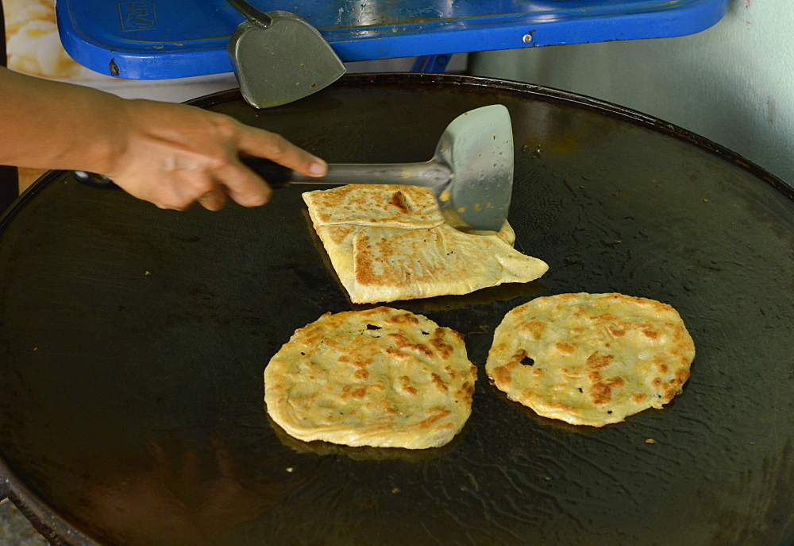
Quick one: depth of the spatula blade at (282, 60)?
Answer: 108.8 cm
Can you tell how far the round pancake at (591, 356) is from the camera?
Answer: 83.8 cm
Need depth of the metal spatula at (446, 174) from the camera.
Answer: 86.4 cm
Give me the range from the camera to the folded square pancake at (408, 246).
Answer: 92.7 cm
Calculate the distance from the metal spatula at (446, 174) to the round pancake at (591, 356).
Answer: 17.7 cm
Estimate the distance between the camera and the spot at pixel (20, 18).
Answer: 137.8 cm
Depth estimate for the spot at pixel (184, 415), please.
Answer: 78.0 cm
